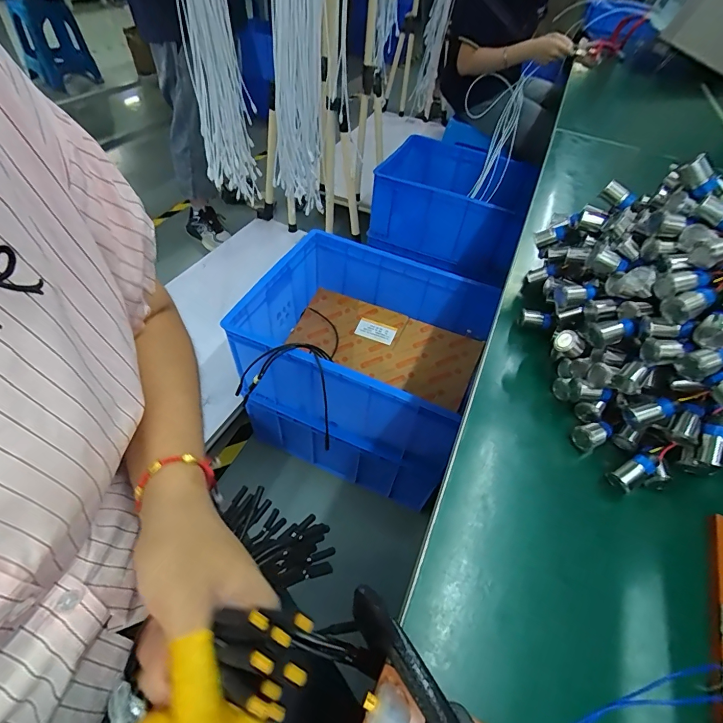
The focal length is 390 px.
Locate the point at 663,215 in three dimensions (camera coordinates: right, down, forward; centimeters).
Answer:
(24.6, -11.9, 32.1)

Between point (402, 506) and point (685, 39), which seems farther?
point (685, 39)

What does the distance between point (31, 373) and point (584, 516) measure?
0.378m

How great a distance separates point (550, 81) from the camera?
1.387 metres

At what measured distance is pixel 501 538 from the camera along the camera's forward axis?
0.928 feet

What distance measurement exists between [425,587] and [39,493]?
0.229 metres

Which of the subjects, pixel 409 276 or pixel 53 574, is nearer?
pixel 53 574

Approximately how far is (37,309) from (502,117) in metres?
1.715

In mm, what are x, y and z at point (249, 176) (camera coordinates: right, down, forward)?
(-337, -556, 1184)

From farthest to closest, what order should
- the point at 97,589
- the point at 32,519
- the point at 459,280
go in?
the point at 459,280
the point at 97,589
the point at 32,519

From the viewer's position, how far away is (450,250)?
129.0cm

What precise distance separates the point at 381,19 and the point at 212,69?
1.356 meters

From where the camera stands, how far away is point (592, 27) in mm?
1696

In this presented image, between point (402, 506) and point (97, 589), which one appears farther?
point (402, 506)

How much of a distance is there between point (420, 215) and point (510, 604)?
3.884 feet

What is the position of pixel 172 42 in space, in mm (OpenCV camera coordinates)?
(-543, -916, 1130)

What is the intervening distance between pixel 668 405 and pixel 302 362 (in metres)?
0.575

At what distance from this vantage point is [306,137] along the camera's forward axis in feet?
3.261

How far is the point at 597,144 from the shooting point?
78.2cm

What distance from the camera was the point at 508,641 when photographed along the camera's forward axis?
242mm

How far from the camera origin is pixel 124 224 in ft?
0.940

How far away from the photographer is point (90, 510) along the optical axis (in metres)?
0.242

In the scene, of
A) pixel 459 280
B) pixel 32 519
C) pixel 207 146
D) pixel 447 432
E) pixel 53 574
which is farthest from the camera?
pixel 207 146
